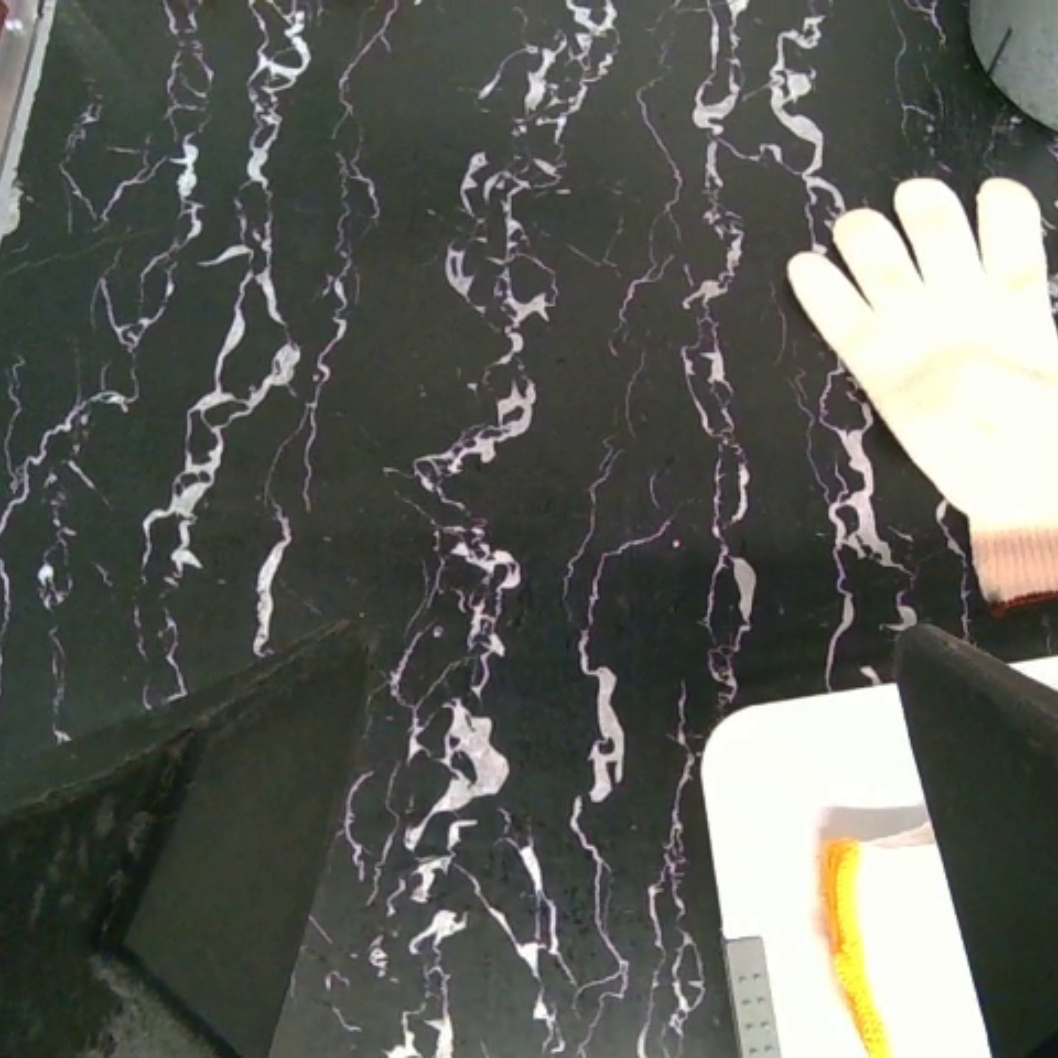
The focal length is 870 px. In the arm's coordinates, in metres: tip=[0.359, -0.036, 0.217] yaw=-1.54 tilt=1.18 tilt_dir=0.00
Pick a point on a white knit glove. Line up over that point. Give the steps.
White knit glove: at (1028, 430)
Going straight down, the gripper lands at: (607, 738)
Error right in the image ~ 0.180 m
Error up in the image ~ 0.129 m
Image right, in the arm's axes = (cos(yaw), sin(yaw)) = (cos(-1.54), sin(-1.54)) = (0.031, -1.000)
Image up, in the arm's axes = (-sin(yaw), cos(yaw)) = (1.000, 0.031)
Move = error right * image right + error up * image up = 0.180 * (0.031, -1.000) + 0.129 * (1.000, 0.031) = (0.135, -0.176) m
Goal = tip + move = (0.359, -0.036) + (0.135, -0.176) = (0.494, -0.212) m
Length of the move = sqrt(0.135**2 + (-0.176)**2) = 0.222 m
Lined up already (within 0.02 m)? 0.222 >= 0.02, so no
